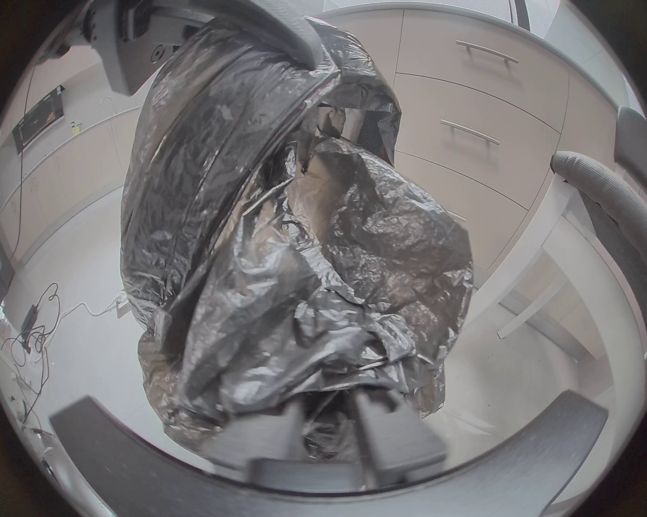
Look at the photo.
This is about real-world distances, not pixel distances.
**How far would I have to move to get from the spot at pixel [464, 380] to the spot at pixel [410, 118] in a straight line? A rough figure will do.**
68 cm

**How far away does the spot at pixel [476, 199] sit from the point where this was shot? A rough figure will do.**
36 cm

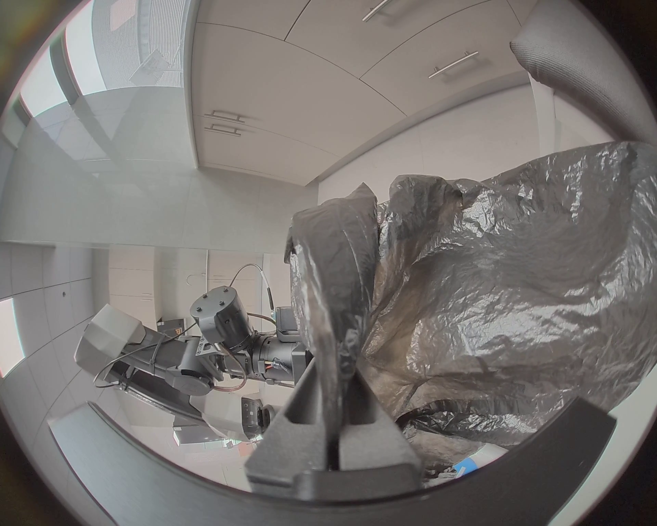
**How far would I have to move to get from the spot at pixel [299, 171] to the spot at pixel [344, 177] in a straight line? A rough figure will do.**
25 cm

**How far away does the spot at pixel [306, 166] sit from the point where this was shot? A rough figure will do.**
86 cm

